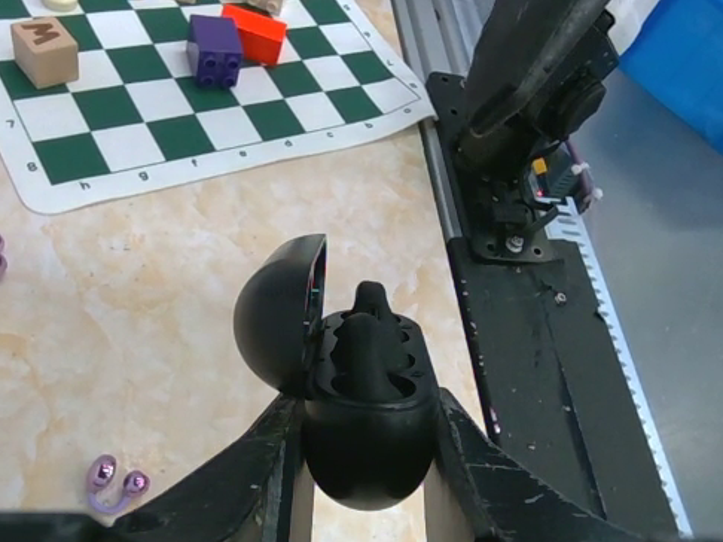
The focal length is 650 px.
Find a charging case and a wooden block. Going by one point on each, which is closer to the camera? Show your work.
Charging case: at (363, 478), depth ≈ 10.9 cm
Wooden block: at (46, 51), depth ≈ 40.9 cm
Depths: 10.9 < 40.9
Closer to the camera: charging case
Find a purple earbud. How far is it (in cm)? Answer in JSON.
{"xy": [113, 481], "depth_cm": 32.2}
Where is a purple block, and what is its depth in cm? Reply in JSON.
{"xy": [213, 46], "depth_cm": 45.8}
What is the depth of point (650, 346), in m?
0.490
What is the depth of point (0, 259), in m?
0.350
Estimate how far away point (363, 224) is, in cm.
46.4
